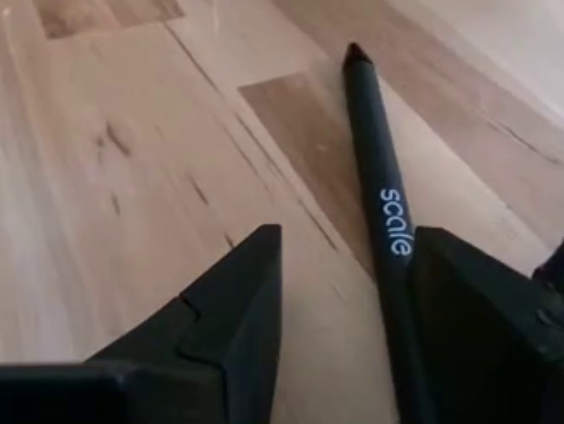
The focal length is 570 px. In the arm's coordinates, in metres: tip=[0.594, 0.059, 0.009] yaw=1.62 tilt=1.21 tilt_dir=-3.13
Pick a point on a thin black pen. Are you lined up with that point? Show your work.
Thin black pen: pixel (380, 211)
Spot straight below the gripper: (344, 286)
Offset right in the image ≈ 0.009 m
Offset up in the image ≈ 0.017 m
Image right, in the arm's axes = (cos(yaw), sin(yaw)) = (cos(1.62), sin(1.62)) = (-0.049, 0.999)
Image up, in the arm's axes = (-sin(yaw), cos(yaw)) = (-0.999, -0.049)
Move = offset right × image right + offset up × image up = 0.009 × (-0.049, 0.999) + 0.017 × (-0.999, -0.049) = (-0.017, 0.008) m
New position = tip + move = (0.594, 0.059) + (-0.017, 0.008) = (0.577, 0.067) m
Distance to move = √((-0.017)² + 0.008²) = 0.019 m
Lined up (within 0.02 m)? 0.019 < 0.02, so yes
